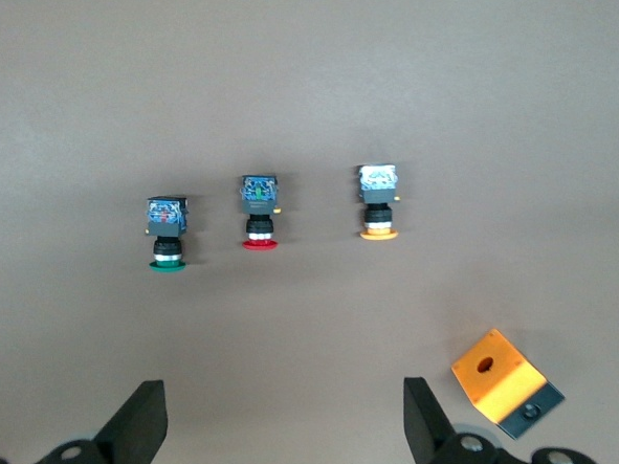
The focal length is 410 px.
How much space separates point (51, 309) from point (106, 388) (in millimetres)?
117

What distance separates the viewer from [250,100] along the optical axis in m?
0.416

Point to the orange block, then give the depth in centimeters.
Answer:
[499, 381], 41.1 centimeters

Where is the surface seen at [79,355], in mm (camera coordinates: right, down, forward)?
(-279, 150, 486)

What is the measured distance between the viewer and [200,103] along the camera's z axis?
41.8cm

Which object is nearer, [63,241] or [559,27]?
[559,27]

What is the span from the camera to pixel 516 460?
105mm

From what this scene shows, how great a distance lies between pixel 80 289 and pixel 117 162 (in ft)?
0.514

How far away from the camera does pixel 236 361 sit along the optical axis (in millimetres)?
486

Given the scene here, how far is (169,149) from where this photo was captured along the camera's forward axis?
42.9 centimetres

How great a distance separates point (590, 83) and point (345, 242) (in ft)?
0.978

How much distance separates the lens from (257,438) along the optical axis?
1.677 feet

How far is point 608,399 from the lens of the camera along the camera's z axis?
49.3 centimetres

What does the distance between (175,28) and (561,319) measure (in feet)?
1.742

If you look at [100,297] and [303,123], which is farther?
[100,297]

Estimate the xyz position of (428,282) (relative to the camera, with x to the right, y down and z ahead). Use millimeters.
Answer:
(136, 57, 461)

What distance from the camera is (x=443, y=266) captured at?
45.6 cm
